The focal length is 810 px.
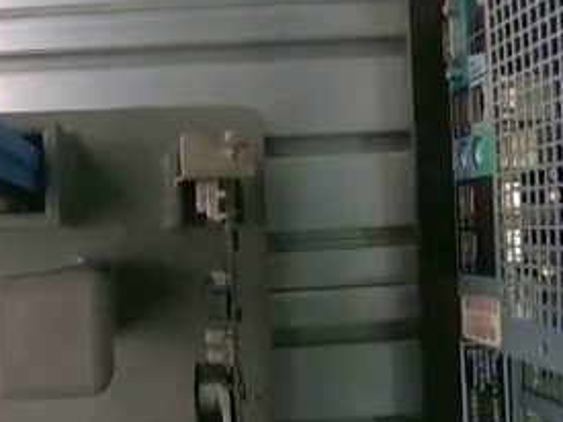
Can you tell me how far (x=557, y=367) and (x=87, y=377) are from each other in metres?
0.144

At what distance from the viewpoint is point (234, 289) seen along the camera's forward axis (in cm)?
25.7

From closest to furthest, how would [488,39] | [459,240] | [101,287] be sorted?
1. [101,287]
2. [488,39]
3. [459,240]

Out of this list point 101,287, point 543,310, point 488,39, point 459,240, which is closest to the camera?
point 101,287

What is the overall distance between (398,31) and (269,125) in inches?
2.63

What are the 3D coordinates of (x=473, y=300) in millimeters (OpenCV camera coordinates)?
(73, 34, 314)

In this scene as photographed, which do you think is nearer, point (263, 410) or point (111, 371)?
point (111, 371)

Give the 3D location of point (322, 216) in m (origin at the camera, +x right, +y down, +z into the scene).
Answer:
(0.016, 0.003, 0.340)

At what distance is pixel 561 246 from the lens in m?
0.244

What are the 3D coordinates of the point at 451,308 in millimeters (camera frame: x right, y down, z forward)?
(67, 39, 329)

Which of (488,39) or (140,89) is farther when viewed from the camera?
(140,89)

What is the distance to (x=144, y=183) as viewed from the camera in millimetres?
326

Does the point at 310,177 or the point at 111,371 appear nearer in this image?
the point at 111,371

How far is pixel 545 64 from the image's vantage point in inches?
9.93

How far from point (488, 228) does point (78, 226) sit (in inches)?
6.22

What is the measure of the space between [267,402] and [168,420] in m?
0.041

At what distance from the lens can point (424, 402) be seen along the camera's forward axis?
0.330m

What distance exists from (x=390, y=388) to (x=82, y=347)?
7.34 inches

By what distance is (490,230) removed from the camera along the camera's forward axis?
297 millimetres

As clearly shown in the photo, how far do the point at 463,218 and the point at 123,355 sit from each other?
0.146 metres

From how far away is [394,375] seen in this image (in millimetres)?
341

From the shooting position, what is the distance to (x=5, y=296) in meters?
0.183

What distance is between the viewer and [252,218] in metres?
0.332
